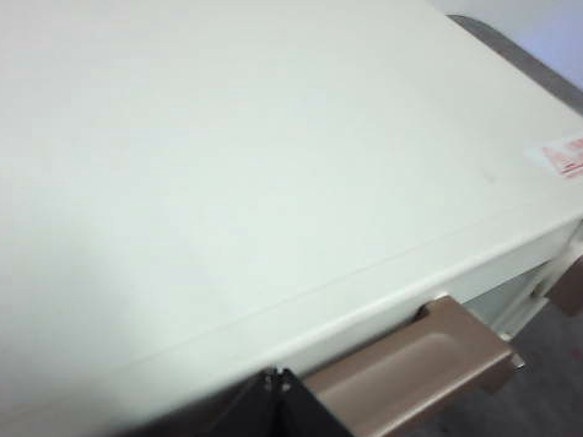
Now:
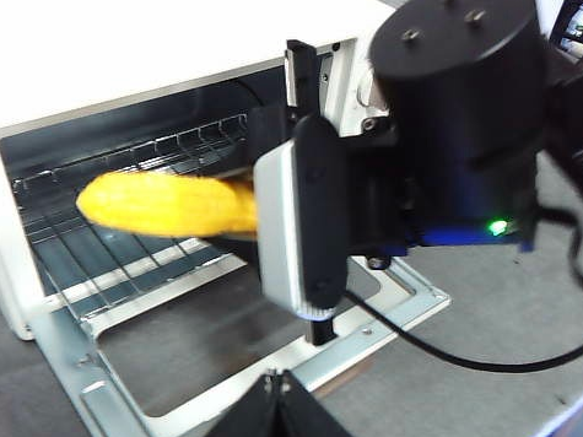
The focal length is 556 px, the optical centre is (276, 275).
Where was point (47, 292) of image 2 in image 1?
out of view
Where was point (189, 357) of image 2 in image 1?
out of view
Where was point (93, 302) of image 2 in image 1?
out of view
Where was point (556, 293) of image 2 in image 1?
out of view
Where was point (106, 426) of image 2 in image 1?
out of view
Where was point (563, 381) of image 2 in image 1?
out of view
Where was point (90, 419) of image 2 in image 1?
out of view
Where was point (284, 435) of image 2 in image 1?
on the gripper
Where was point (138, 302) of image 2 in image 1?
out of view
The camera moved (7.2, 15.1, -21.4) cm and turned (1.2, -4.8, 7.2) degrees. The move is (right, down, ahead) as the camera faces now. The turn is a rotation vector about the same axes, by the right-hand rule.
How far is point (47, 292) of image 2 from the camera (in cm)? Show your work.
In image 1: out of view, so can't triangulate
Estimated depth ≈ 41.4 cm
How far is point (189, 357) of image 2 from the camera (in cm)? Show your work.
In image 1: out of view, so can't triangulate
Estimated depth ≈ 44.6 cm
